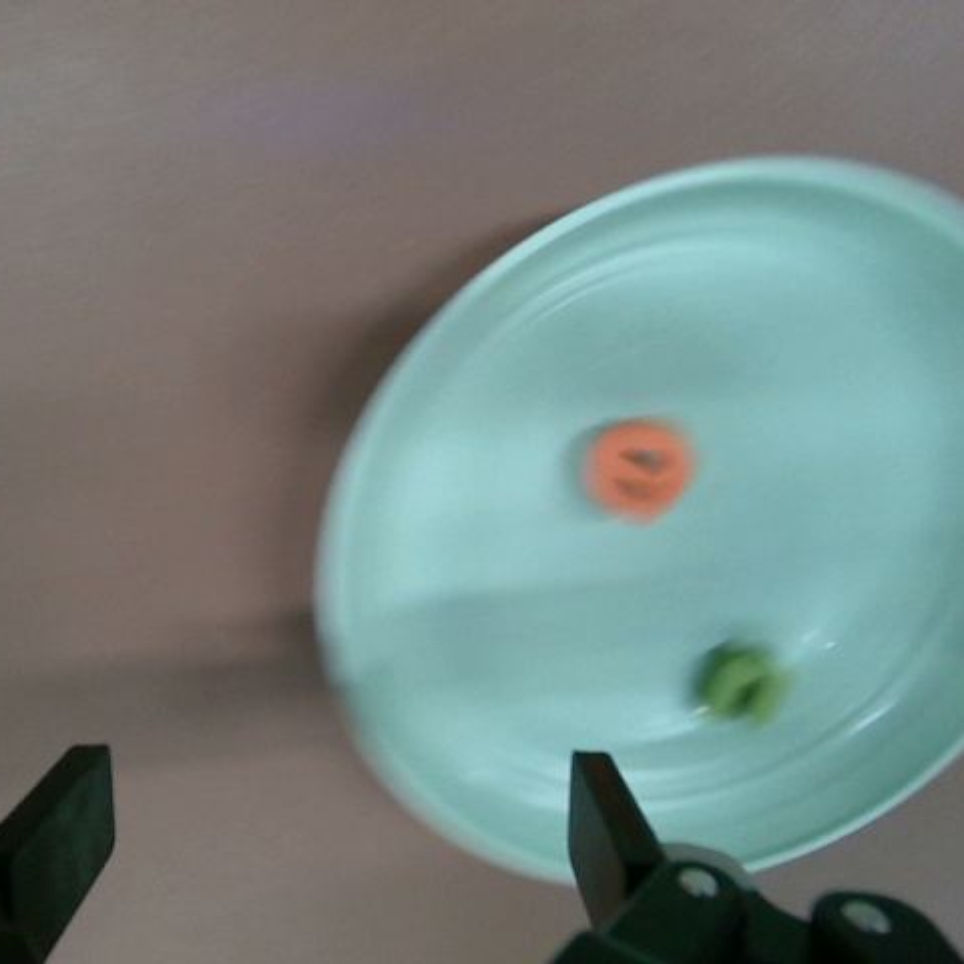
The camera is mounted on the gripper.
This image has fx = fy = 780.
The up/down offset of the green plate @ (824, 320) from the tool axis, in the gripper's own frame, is 10 cm up.
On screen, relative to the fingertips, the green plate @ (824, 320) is higher.
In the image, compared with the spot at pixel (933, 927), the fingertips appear higher.
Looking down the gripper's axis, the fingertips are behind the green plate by 4 cm.
